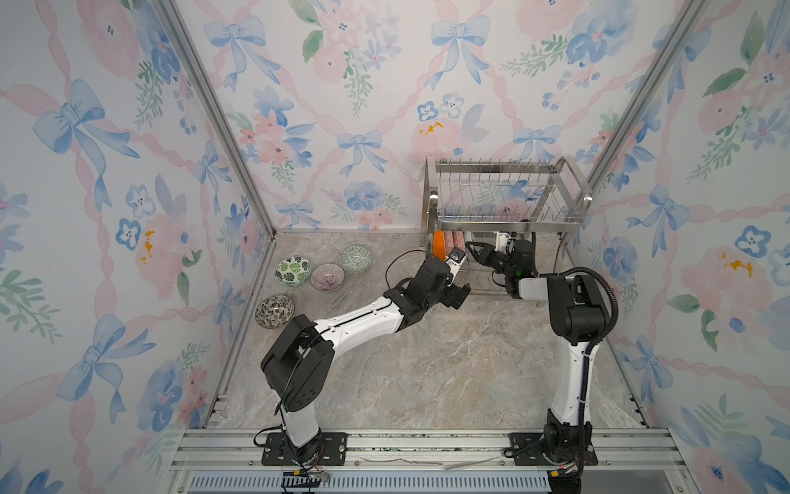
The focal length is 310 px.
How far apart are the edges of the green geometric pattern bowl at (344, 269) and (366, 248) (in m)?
0.108
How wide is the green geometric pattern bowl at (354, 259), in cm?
11.4
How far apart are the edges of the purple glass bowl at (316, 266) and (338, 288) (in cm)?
10.5
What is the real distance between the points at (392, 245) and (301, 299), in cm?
38.9
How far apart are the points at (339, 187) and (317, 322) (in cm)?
71.8
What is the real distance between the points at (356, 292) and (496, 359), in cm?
49.4
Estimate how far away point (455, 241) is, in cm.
103.3
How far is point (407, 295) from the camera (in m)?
0.662
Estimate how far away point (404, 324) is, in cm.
63.1
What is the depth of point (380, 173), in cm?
107.0
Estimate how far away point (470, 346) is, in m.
0.928
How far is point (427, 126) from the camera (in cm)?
94.5
